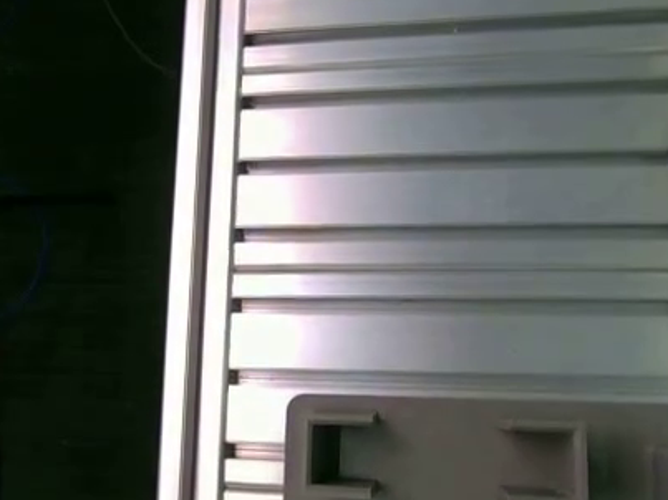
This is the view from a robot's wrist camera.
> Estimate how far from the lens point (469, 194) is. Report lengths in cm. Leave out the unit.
35.2
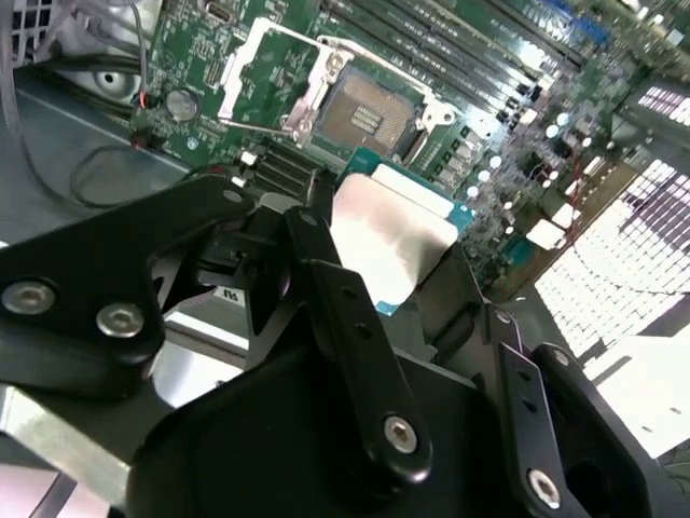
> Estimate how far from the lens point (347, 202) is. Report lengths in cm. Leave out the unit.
14.0
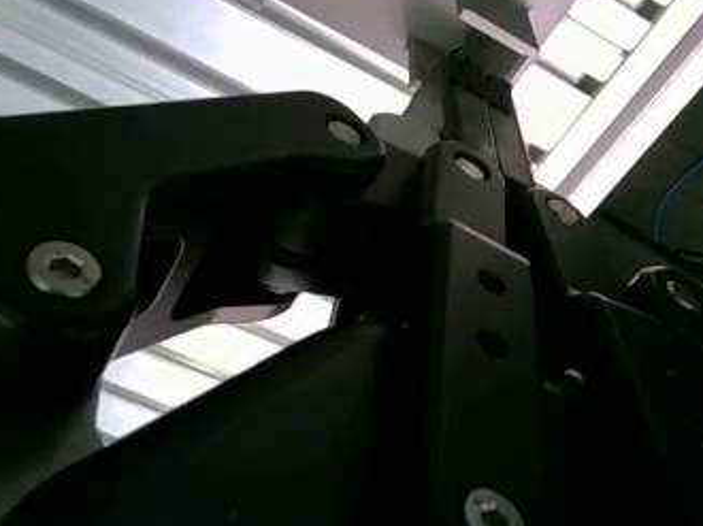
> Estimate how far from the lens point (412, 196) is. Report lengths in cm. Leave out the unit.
11.8
